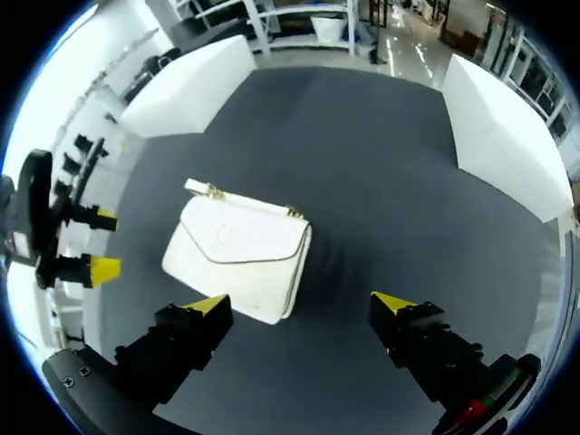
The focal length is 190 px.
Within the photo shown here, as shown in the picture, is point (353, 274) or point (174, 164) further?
point (174, 164)

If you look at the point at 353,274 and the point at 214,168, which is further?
the point at 214,168

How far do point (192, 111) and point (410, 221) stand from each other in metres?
0.50

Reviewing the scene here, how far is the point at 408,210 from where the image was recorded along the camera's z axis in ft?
0.85

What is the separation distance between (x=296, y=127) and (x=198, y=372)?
49.9 centimetres

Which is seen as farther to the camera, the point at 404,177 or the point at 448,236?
the point at 404,177

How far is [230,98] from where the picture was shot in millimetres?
420

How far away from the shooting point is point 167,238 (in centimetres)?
32.0

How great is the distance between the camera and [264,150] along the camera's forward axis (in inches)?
13.21

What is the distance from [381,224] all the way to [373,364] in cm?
20.6

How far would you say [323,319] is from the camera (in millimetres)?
236

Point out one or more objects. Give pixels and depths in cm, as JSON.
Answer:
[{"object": "bag", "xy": [240, 255], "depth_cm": 22.2}]

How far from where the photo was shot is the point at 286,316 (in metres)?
0.24

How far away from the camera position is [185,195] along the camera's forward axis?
0.34 metres

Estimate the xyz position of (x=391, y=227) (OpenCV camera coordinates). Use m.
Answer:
(0.132, 0.004, 0.256)

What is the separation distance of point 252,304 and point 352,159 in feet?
0.88

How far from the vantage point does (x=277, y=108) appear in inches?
14.59

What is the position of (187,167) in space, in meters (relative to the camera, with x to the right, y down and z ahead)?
(-0.254, -0.130, 0.366)
